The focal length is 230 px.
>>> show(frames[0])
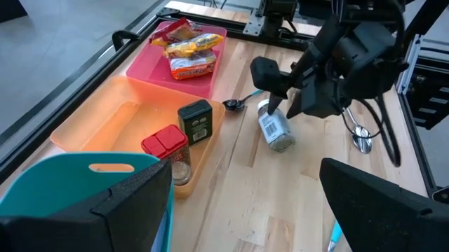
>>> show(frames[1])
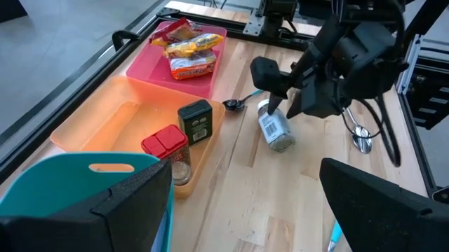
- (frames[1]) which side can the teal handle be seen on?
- right
